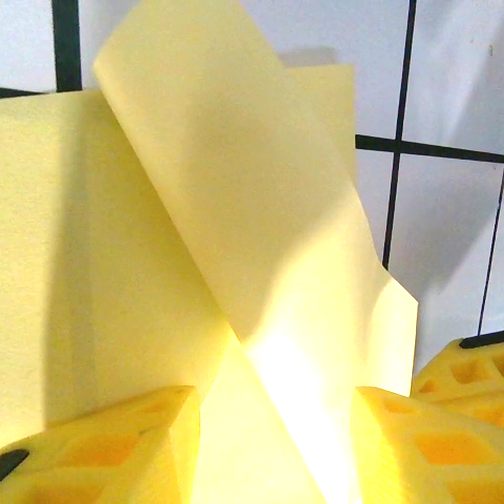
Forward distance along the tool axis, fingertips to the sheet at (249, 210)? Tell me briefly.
Something like 0.9 cm.
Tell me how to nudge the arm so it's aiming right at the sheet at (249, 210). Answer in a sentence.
Slide 0.5 cm left and 4.3 cm up.
